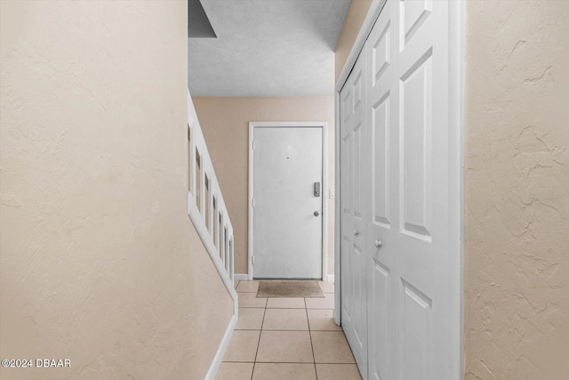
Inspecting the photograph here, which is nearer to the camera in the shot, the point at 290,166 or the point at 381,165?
the point at 381,165

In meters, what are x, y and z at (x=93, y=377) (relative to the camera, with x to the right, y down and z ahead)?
(-0.46, 0.45, 0.76)

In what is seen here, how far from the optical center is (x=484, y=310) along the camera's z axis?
0.76 meters

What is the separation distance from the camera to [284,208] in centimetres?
423

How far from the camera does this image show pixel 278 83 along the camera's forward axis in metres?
3.70

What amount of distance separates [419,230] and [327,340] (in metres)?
1.68

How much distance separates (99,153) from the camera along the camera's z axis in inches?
30.7

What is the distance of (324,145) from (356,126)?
7.28 feet

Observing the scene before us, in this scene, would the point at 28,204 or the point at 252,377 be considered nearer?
the point at 28,204

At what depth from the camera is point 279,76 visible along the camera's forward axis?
351cm

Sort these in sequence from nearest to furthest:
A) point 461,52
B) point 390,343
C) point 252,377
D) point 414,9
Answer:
1. point 461,52
2. point 414,9
3. point 390,343
4. point 252,377

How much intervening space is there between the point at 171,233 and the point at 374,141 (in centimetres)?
105

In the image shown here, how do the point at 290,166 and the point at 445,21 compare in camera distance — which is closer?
the point at 445,21

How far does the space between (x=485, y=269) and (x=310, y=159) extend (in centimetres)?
352

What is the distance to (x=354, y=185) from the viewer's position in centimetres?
210

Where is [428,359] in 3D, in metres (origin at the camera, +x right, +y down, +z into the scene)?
(0.47, 0.55, 1.03)

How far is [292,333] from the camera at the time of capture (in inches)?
101

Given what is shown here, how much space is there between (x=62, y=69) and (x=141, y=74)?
0.39m

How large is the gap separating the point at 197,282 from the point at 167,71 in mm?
1047

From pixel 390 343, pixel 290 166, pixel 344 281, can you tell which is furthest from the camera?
pixel 290 166

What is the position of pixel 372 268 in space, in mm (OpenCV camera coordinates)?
(458, 405, 1637)

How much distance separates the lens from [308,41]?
2721mm

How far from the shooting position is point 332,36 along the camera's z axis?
2.62 metres
